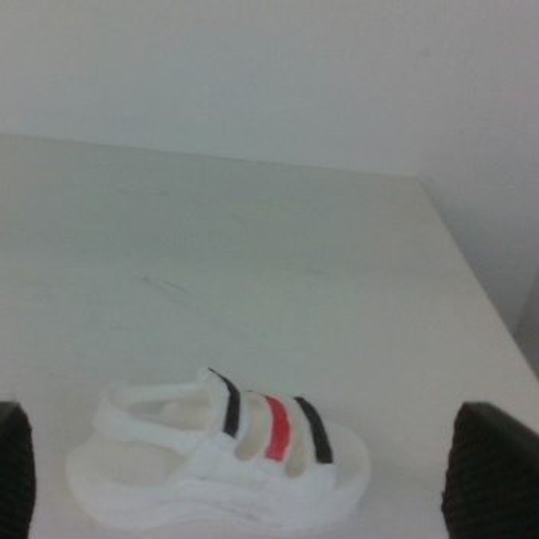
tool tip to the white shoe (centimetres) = 20.0
